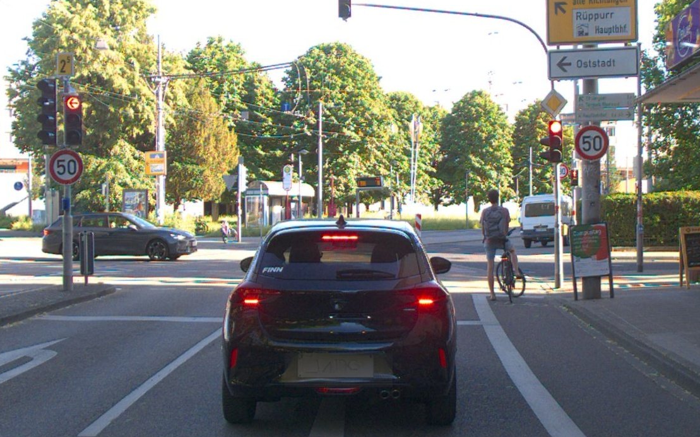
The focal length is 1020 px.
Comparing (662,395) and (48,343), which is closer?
(662,395)

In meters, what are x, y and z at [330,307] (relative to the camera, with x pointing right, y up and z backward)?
(-0.13, -0.57, -6.90)

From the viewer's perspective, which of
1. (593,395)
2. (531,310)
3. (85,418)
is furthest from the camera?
(531,310)

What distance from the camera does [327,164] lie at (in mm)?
75800

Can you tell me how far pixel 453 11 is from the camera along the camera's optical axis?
814 inches

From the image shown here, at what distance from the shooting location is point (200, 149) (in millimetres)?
62764

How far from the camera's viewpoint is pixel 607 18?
682 inches

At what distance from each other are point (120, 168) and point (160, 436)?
54168 millimetres

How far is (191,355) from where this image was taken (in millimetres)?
10821

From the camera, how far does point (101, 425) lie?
23.8 feet

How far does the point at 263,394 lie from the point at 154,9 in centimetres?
5579

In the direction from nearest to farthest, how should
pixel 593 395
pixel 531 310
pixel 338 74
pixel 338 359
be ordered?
pixel 338 359
pixel 593 395
pixel 531 310
pixel 338 74

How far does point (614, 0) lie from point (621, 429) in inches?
454

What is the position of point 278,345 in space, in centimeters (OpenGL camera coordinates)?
(-49, -83, -701)

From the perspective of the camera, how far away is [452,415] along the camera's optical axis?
7.00 metres

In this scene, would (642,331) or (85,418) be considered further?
(642,331)

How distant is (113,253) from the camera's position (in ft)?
101

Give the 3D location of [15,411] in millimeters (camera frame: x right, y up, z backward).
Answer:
(-2544, -1399, -7834)

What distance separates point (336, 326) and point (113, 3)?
190 feet

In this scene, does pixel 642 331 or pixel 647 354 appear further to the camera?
pixel 642 331

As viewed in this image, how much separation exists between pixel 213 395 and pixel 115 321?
594cm

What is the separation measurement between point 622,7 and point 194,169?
4735 cm

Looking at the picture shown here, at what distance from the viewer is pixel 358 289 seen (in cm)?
692
